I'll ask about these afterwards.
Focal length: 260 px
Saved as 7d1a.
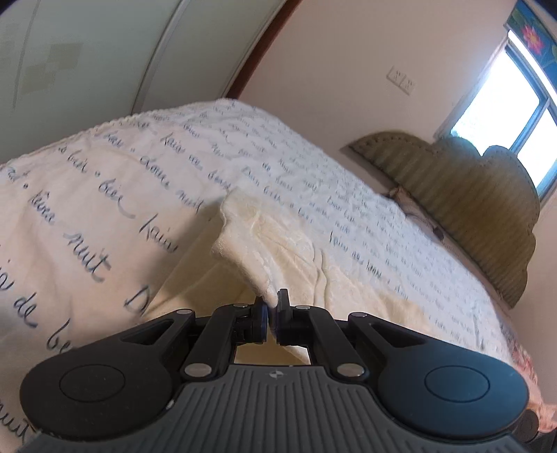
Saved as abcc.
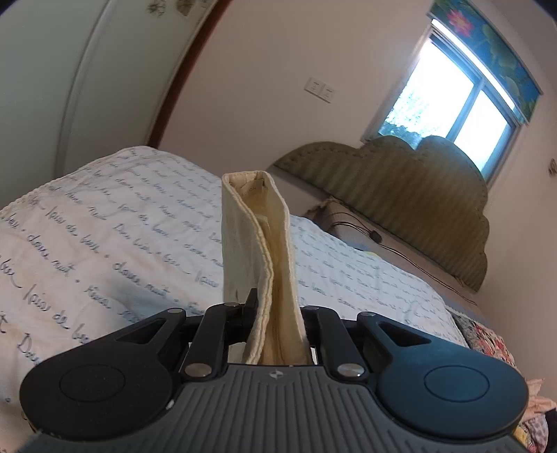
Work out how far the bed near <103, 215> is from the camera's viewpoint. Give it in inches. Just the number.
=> 15.1
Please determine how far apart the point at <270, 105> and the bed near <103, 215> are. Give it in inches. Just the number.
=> 49.2
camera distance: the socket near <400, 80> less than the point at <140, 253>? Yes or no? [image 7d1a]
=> no
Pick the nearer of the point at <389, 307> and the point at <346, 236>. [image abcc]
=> point at <389, 307>
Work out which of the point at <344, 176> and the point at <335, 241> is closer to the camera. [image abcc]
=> point at <335, 241>
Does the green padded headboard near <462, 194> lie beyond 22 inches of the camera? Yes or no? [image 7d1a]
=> yes
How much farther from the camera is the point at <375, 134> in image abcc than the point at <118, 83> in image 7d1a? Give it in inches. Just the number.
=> 34.7
